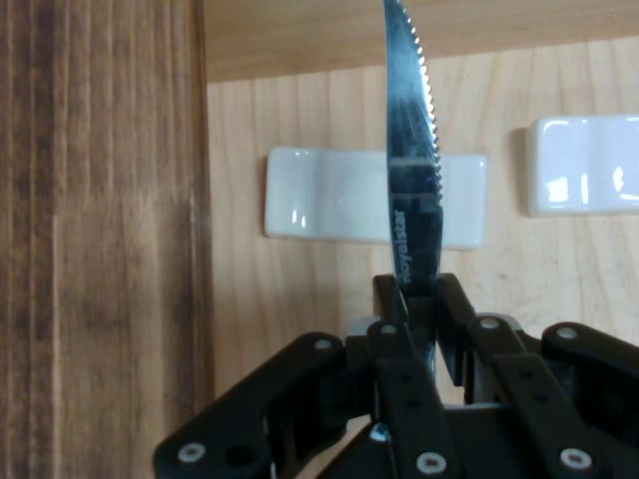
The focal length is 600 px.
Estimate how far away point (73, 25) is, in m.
0.212
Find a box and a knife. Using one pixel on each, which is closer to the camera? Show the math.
Box: pixel (95, 240), depth ~ 20.2 cm
Knife: pixel (412, 190), depth ~ 17.9 cm
Comparison: 17.9 < 20.2
Closer: knife
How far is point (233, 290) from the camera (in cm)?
30.2
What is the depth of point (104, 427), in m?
0.194
